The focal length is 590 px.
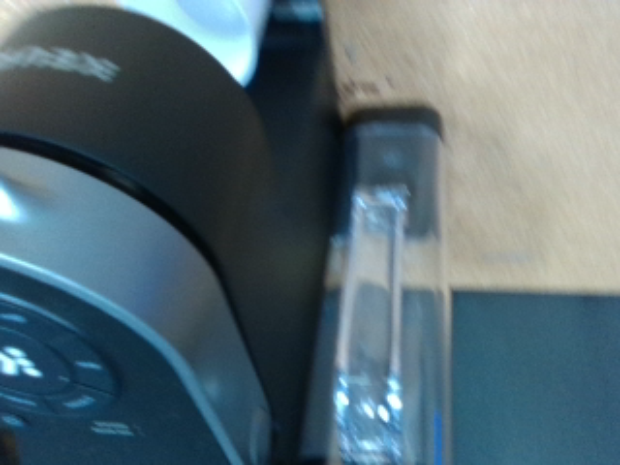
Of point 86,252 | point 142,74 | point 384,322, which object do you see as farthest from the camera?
point 384,322

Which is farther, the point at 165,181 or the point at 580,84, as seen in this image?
the point at 580,84

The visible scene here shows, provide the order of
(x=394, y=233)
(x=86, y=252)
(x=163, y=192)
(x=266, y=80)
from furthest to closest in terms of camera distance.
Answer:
1. (x=266, y=80)
2. (x=394, y=233)
3. (x=163, y=192)
4. (x=86, y=252)

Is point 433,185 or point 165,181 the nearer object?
point 165,181

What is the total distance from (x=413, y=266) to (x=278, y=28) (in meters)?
0.18

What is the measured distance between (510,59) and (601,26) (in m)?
0.06

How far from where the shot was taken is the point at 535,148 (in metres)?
0.47

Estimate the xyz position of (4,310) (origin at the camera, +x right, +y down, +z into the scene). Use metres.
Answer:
(-0.085, 0.022, 0.162)

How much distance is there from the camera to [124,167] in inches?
6.75

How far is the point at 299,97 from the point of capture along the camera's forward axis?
0.36 meters

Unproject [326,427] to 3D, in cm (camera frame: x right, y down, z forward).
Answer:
(0.3, 9.2, 27.8)

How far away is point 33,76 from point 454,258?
447mm

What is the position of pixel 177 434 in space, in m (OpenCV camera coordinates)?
(-0.048, 0.069, 0.201)

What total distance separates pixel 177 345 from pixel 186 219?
3.8cm

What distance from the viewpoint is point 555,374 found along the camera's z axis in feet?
1.71

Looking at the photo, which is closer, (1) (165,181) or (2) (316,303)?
(1) (165,181)

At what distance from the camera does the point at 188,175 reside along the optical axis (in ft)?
0.62

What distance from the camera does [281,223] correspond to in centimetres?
27.2

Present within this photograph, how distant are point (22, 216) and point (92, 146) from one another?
32 mm

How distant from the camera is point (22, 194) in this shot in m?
0.15

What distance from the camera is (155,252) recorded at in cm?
16.6

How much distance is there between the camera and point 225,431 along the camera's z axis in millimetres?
198

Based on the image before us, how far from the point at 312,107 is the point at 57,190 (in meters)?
0.22
